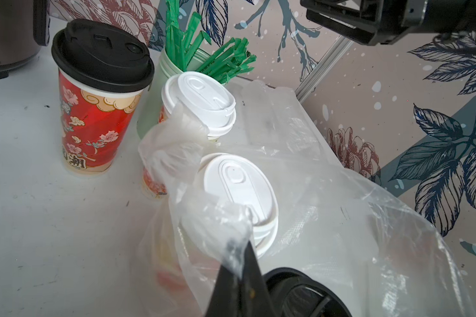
Find the distance between the cup seen at 106,68 and the camera. No need to be exact. -> 8 inches.
What is the remaining forward travel for the fingers to reach the white lid seen at 204,96? No need to be exact. -> 7 inches.
what's the side-to-side gap from the fingers to the cup seen at 106,68
No need to be exact. -> 5 inches to the left.
Is the gripper more to the left than the white lid seen at 204,96 is? -> No.
